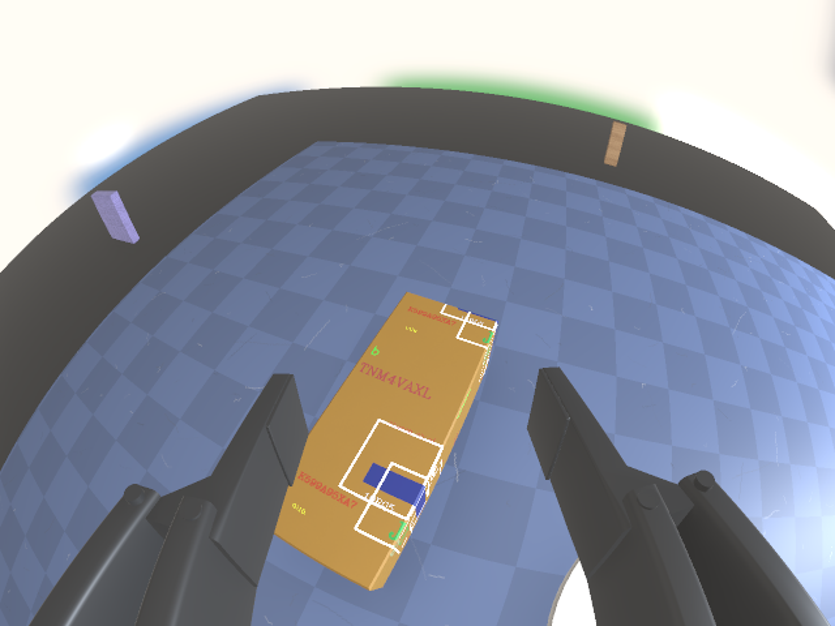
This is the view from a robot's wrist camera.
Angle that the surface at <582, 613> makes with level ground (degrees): 0
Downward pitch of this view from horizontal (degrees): 47
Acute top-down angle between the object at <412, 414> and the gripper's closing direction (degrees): 64
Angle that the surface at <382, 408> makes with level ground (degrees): 0
